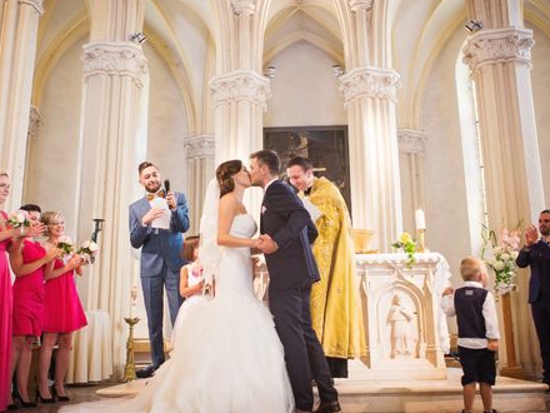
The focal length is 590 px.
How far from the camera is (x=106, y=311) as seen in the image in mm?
8277

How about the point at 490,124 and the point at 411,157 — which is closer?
the point at 490,124

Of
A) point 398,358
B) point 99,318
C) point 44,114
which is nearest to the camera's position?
point 398,358

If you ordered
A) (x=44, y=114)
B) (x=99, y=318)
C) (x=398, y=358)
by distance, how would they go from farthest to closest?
(x=44, y=114)
(x=99, y=318)
(x=398, y=358)

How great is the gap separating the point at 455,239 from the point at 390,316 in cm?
902

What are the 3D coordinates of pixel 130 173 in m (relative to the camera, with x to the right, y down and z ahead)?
(-2.23, -0.51, 9.10)

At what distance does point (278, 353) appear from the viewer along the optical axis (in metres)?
3.66

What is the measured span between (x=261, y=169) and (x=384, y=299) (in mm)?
3014

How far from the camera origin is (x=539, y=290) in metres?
6.35

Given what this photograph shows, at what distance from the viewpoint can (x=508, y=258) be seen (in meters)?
7.27

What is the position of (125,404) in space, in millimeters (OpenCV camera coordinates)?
(-924, 1224, 3689)

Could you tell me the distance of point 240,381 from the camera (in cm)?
345

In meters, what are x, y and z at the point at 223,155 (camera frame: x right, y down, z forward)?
(-0.97, -0.95, 11.05)

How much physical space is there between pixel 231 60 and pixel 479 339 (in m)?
8.82

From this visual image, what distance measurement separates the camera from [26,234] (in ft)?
14.3

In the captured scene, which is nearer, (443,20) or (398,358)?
(398,358)

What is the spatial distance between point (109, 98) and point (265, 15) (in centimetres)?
431

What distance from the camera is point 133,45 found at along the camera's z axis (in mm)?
9378

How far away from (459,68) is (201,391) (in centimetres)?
1406

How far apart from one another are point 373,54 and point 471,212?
5267mm

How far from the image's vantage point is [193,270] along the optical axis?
5530mm

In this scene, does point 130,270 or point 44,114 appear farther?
point 44,114

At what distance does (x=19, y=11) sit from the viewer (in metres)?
6.39
